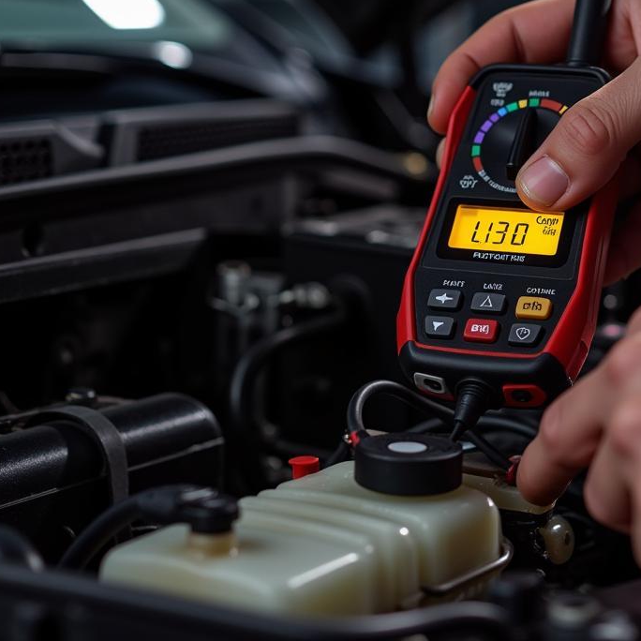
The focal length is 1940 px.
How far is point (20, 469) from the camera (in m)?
0.927
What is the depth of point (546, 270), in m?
0.976
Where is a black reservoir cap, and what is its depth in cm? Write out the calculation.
Pixel: (409, 464)
Edges: (355, 462), (461, 467)
Apparent span = √((461 - 355)² + (467 - 462)²) = 106 px
True span ≈ 4.7 cm
Depth = focal length · true span / apparent span = 1940 · 4.7 / 106 = 86.0 cm
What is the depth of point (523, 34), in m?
1.141
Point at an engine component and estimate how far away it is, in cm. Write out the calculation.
Pixel: (330, 544)
Edges: (102, 570), (499, 527)
Apparent span = √((499 - 102)² + (570 - 527)²) = 399 px
True span ≈ 16.8 cm
Depth = focal length · true span / apparent span = 1940 · 16.8 / 399 = 81.7 cm
